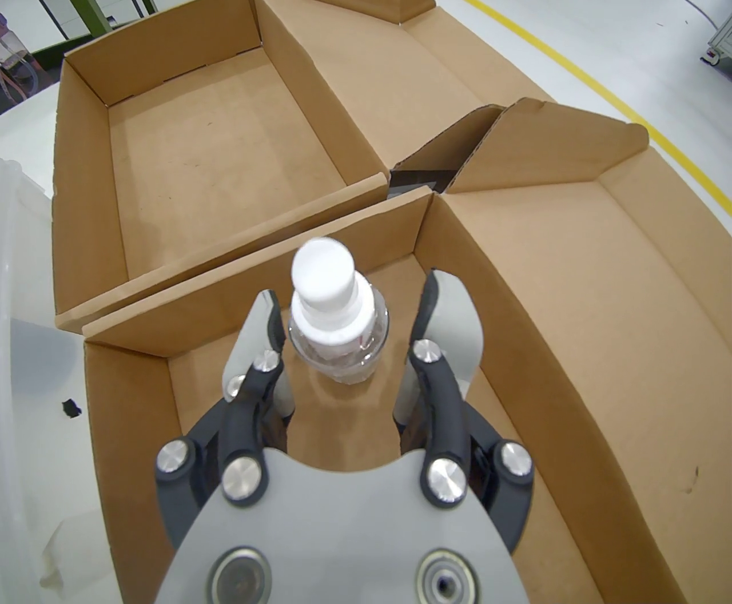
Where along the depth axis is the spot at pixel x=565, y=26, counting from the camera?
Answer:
About 1484 mm.
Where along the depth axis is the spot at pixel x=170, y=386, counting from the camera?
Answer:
About 190 mm.
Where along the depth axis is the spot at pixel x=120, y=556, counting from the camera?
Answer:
About 106 mm.
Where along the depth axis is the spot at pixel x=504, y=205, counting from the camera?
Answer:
About 171 mm.
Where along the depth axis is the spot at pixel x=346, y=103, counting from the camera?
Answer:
About 191 mm.
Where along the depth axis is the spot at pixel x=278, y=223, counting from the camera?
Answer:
About 157 mm.
